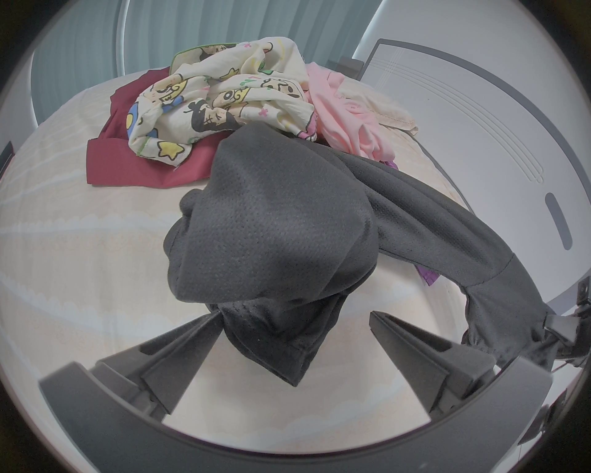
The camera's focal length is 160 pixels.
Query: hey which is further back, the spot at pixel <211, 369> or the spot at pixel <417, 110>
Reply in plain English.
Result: Given the spot at pixel <211, 369> and the spot at pixel <417, 110>, the farther one from the lens is the spot at pixel <417, 110>.
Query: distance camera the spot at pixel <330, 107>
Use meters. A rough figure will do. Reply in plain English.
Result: Relative to the camera, the spot at pixel <330, 107> sits at a depth of 0.14 m.
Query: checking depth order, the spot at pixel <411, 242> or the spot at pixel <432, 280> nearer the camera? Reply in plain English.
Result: Of the two, the spot at pixel <411, 242> and the spot at pixel <432, 280>, the one nearest the camera is the spot at pixel <411, 242>.
